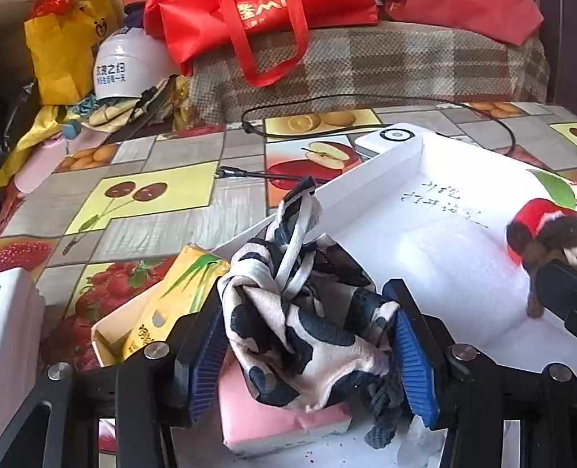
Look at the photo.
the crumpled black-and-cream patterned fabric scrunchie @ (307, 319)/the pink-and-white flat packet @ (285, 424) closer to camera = crumpled black-and-cream patterned fabric scrunchie
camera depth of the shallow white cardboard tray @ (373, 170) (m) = 0.250
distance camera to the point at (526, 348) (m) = 0.146
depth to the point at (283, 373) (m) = 0.091
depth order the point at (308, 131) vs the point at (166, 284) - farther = point at (308, 131)
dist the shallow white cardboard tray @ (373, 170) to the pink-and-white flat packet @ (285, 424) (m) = 0.193
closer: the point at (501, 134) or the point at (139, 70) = point at (501, 134)
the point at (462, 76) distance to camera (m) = 0.528
